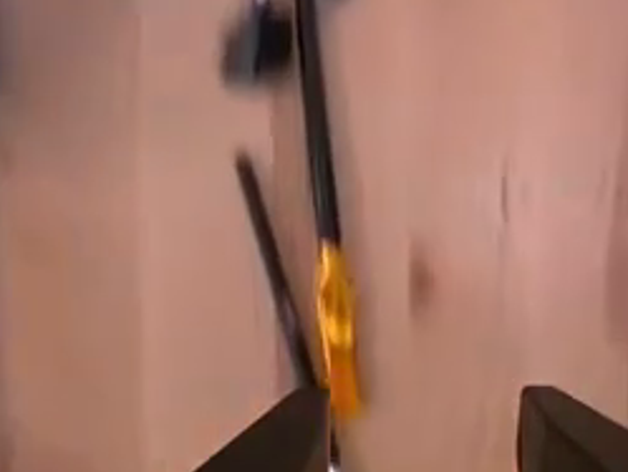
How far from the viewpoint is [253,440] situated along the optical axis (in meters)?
0.09

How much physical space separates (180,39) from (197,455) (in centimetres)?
13.8

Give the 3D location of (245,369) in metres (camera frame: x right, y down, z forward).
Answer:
(-0.022, 0.044, 0.270)

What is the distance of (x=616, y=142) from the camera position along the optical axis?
264 millimetres

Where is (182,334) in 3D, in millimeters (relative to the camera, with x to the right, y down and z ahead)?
(-43, 33, 272)

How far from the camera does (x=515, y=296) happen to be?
0.27m

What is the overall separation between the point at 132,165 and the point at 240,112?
40 millimetres

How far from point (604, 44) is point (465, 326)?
4.06 inches

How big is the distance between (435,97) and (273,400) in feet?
0.37

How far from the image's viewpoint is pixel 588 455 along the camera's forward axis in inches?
3.18

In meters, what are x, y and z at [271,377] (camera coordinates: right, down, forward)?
(-0.014, 0.047, 0.269)

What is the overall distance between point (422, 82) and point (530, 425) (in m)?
0.19

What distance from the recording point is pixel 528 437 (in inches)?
3.96

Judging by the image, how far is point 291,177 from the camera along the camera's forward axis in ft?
0.89

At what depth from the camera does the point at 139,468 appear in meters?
0.27

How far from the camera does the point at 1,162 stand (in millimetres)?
278

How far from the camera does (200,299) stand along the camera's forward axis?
272 millimetres

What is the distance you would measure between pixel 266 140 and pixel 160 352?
0.08 metres
